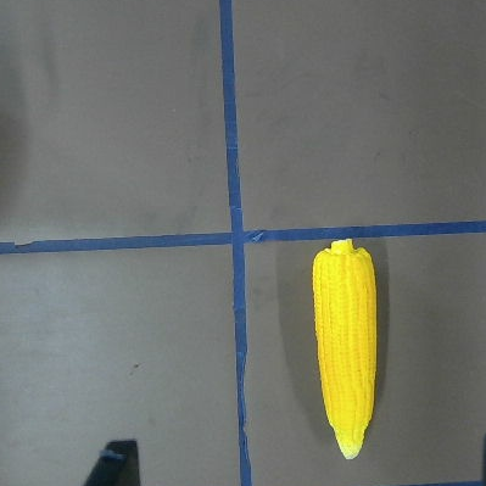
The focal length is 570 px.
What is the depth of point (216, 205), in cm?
48.0
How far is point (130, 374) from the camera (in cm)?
49.5
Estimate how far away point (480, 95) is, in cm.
47.5
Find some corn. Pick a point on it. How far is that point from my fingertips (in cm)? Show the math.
Where the fingertips would meet: at (307, 450), depth ≈ 16.0 cm
Corn: at (345, 341), depth ≈ 45.4 cm
Ahead = object depth - fingertip depth = 45.4 - 16.0 = 29.4 cm
Right of the fingertips ≈ 5.2 cm
Down from the fingertips ≈ 1.8 cm
Distance = sqrt(ahead^2 + right^2 + down^2) = sqrt(29.4^2 + 5.2^2 + 1.8^2) = 29.9 cm
